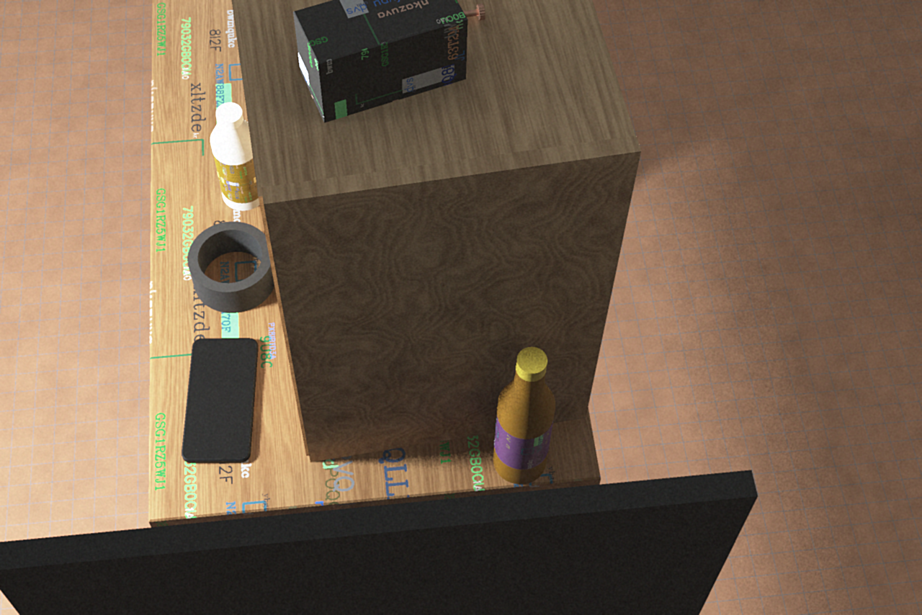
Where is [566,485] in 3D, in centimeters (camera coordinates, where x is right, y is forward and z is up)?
(11.9, 155.2, -20.0)

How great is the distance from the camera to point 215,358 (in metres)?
1.61

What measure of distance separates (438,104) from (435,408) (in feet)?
1.38

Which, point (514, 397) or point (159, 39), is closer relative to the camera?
point (514, 397)

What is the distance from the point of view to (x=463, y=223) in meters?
1.20

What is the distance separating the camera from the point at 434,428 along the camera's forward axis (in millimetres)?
1536

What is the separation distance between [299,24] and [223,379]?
578mm

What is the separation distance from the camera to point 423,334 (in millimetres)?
1354

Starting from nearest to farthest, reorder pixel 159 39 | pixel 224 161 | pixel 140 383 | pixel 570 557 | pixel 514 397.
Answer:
pixel 570 557 < pixel 514 397 < pixel 224 161 < pixel 159 39 < pixel 140 383

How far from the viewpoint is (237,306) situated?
64.47 inches

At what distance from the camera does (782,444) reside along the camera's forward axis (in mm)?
2558

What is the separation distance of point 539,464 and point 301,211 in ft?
1.63

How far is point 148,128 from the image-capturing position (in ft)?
9.57

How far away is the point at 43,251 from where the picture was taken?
9.031ft

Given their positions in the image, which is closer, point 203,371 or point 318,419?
point 318,419

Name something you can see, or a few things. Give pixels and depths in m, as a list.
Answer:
- phone [220, 400]: 1.579 m

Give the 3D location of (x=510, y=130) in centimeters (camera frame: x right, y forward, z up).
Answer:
(4.2, 117.0, 15.0)

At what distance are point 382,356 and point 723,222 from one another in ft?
5.19
